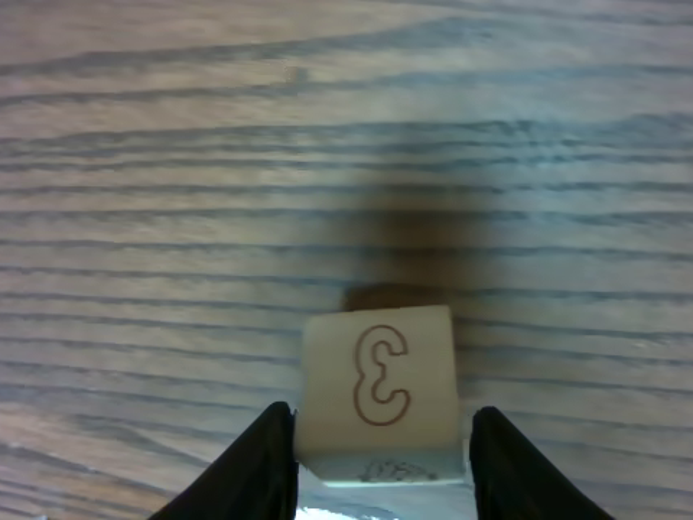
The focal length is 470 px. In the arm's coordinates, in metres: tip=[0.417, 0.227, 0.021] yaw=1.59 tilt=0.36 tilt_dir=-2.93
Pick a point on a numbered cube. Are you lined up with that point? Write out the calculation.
Numbered cube: pixel (377, 379)
Spot straight below the gripper: (394, 430)
Error right in the image ≈ -0.003 m
Error up in the image ≈ 0.014 m
Image right, in the arm's axes = (cos(yaw), sin(yaw)) = (cos(1.59), sin(1.59)) = (-0.019, 1.000)
Image up, in the arm's axes = (-sin(yaw), cos(yaw)) = (-1.000, -0.019)
Move = error right × image right + error up × image up = -0.003 × (-0.019, 1.000) + 0.014 × (-1.000, -0.019) = (-0.014, -0.003) m
Target = tip + move = (0.417, 0.227) + (-0.014, -0.003) = (0.403, 0.224) m
Distance to move = √((-0.014)² + (-0.003)²) = 0.014 m
Lined up (within 0.02 m)? 0.014 < 0.02, so yes
